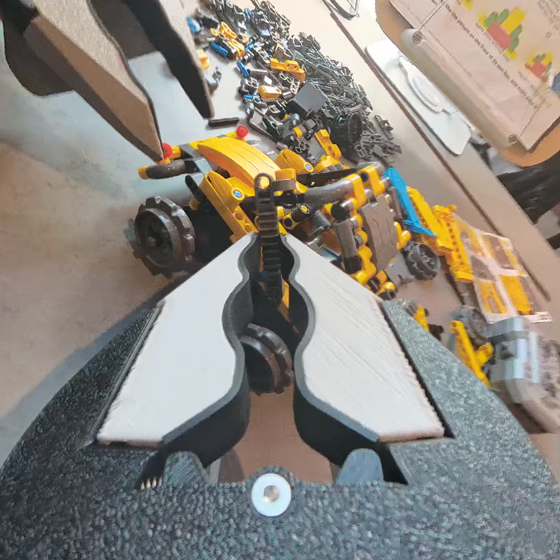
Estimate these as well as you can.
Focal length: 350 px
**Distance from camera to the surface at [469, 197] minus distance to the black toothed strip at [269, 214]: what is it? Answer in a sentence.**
With the black toothed strip at [269, 214] set to zero depth, the surface at [469, 197] sits at 36.6 centimeters.

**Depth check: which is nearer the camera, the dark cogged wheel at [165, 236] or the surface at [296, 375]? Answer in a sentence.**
The nearer to the camera, of the dark cogged wheel at [165, 236] and the surface at [296, 375], is the surface at [296, 375].

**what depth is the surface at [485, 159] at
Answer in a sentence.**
The z-distance from the camera to the surface at [485, 159] is 241.9 centimeters.

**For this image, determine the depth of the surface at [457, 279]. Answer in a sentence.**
From the viewpoint of this photo, the surface at [457, 279] is 34.6 centimeters away.

